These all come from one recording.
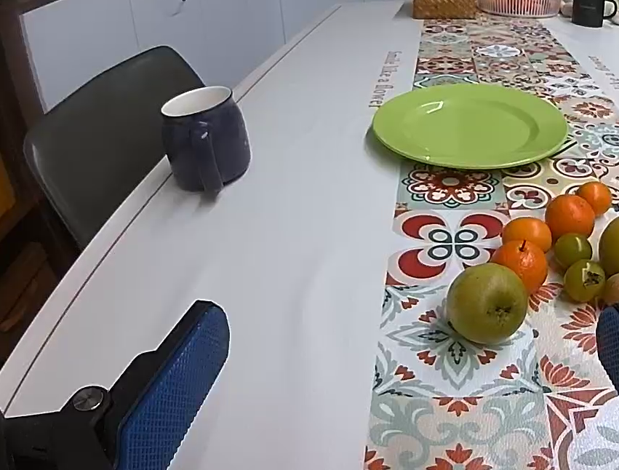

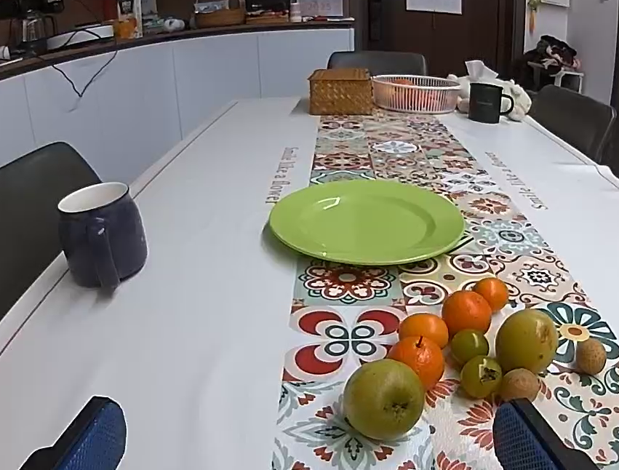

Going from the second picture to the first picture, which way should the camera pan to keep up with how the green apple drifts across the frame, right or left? Right.
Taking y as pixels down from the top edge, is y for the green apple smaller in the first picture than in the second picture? Yes.
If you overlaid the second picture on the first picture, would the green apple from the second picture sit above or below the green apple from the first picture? Below.
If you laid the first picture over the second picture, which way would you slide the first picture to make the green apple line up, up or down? Down.
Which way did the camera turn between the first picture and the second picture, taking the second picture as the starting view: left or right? Left.
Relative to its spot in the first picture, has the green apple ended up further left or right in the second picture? Left.
